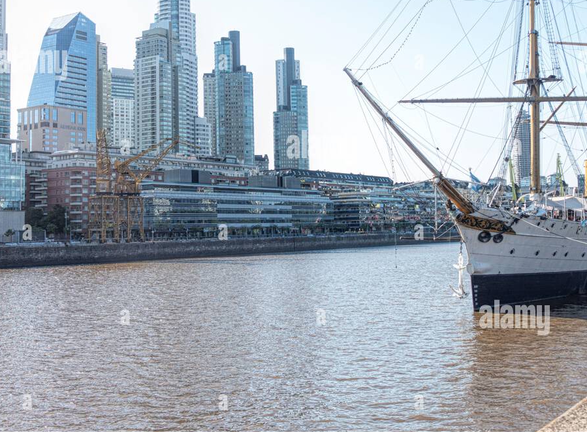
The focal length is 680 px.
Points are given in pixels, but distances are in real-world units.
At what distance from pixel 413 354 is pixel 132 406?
10.1 m

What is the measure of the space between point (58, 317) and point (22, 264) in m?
47.9

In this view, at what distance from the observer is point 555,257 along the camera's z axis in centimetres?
3658

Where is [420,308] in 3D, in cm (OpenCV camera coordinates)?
(687, 498, 3676)

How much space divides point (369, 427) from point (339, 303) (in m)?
24.5

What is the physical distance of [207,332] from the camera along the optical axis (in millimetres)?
29959

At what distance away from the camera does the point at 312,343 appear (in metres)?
26.9

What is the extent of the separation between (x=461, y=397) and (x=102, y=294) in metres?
34.8

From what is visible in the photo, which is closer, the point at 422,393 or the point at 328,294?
the point at 422,393

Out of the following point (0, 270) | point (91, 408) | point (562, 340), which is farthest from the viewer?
point (0, 270)

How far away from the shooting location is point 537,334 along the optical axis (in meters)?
27.2

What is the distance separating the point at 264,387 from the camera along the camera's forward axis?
1996cm

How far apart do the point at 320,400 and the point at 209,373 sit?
489 centimetres

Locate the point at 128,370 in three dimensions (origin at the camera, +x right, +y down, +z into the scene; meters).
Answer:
(-5.31, 4.98, 22.55)

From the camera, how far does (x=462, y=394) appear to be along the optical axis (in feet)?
60.4

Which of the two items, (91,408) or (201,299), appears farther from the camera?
(201,299)

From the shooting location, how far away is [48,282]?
58.4m

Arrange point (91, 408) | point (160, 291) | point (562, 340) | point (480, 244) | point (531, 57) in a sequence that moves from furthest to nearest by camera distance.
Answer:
1. point (160, 291)
2. point (531, 57)
3. point (480, 244)
4. point (562, 340)
5. point (91, 408)

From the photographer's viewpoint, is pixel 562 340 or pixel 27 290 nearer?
pixel 562 340

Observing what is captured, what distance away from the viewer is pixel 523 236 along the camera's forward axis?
34152 mm

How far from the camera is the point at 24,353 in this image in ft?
85.3

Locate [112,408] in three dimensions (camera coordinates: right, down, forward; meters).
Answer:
(-4.67, 4.96, 18.19)

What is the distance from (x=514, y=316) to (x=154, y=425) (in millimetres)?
20675
